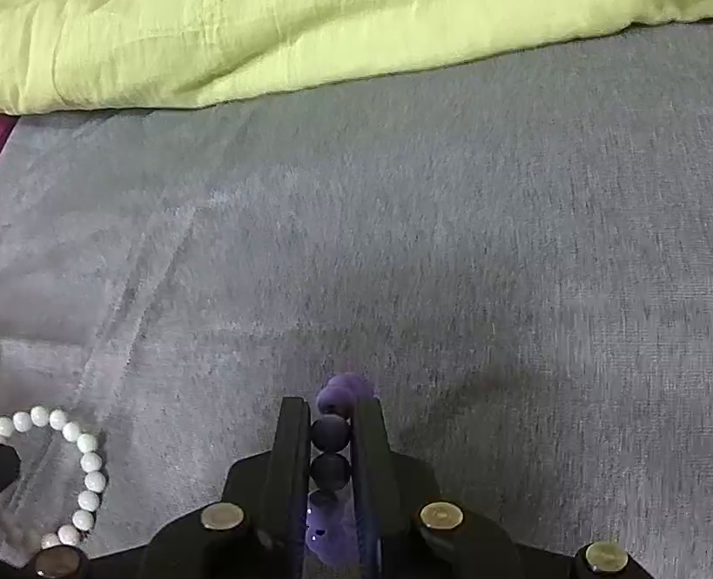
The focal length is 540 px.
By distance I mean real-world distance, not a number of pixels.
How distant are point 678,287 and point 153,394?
221 mm

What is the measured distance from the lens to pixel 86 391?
0.794 ft

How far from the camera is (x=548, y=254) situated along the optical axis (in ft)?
0.66

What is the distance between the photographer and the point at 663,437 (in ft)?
0.47

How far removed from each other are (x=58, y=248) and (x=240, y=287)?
0.596 feet

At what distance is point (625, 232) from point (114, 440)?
23.4 cm

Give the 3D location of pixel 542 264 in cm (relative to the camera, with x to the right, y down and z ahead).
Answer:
(7.2, -0.9, 19.8)

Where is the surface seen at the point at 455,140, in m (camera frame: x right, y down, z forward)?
(0.050, -0.074, 0.258)

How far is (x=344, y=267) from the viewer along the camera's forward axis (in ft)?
0.76

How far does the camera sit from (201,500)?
184mm

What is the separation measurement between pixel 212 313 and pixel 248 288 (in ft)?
0.07

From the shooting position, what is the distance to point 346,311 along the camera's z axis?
0.22 m

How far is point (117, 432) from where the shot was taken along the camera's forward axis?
0.719 feet

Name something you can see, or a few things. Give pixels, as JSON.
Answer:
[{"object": "purple bead bracelet", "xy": [346, 395]}]

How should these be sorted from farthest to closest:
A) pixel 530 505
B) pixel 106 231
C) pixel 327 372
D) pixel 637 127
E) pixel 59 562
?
pixel 106 231, pixel 637 127, pixel 327 372, pixel 530 505, pixel 59 562

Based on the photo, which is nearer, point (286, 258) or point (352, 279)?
point (352, 279)

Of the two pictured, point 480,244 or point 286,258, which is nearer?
point 480,244

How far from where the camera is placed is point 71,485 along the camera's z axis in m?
0.21
